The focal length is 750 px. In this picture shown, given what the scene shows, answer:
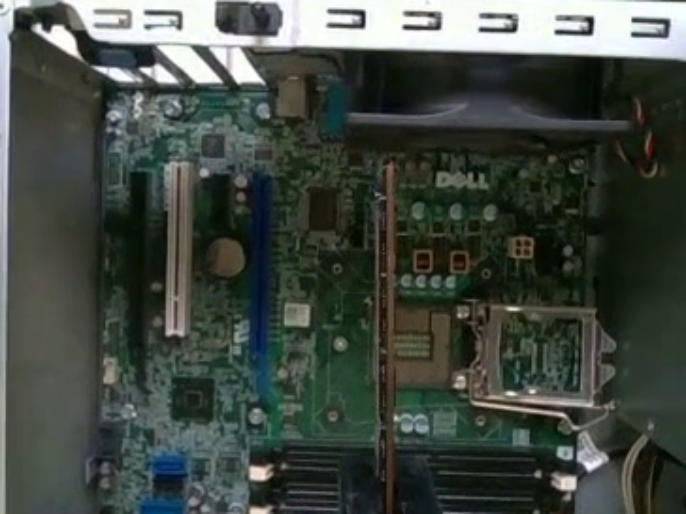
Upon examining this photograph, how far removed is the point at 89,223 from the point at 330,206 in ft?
0.39

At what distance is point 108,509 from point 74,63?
22.2 centimetres

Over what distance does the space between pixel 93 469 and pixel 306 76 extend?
0.22 meters

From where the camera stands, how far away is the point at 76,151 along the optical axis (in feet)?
1.14

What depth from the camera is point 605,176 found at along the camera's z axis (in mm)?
375

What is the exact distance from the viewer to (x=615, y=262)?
0.36 metres

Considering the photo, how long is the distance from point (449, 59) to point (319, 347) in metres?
0.19

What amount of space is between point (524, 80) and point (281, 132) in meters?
0.17

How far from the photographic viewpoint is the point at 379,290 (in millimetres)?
374

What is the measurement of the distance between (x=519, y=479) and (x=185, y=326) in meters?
0.18

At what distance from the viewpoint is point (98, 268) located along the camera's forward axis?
14.85 inches

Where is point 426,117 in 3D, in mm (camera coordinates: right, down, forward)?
(26, -43, 232)

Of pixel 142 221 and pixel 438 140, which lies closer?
pixel 438 140

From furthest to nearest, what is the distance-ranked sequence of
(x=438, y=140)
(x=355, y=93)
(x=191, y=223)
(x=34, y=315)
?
(x=191, y=223) → (x=34, y=315) → (x=438, y=140) → (x=355, y=93)

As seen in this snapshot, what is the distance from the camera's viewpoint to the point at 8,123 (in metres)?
0.23

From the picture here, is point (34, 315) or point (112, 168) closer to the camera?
point (34, 315)

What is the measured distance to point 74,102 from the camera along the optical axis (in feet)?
1.12

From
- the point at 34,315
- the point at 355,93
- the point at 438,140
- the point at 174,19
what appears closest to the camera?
the point at 174,19

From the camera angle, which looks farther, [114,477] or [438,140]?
[114,477]

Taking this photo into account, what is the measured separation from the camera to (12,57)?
0.23 meters

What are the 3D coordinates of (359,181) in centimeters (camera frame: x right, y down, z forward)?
(0.8, -3.8, 37.4)

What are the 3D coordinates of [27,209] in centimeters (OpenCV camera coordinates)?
(-12.7, -1.9, 29.6)

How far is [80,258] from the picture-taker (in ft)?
1.16
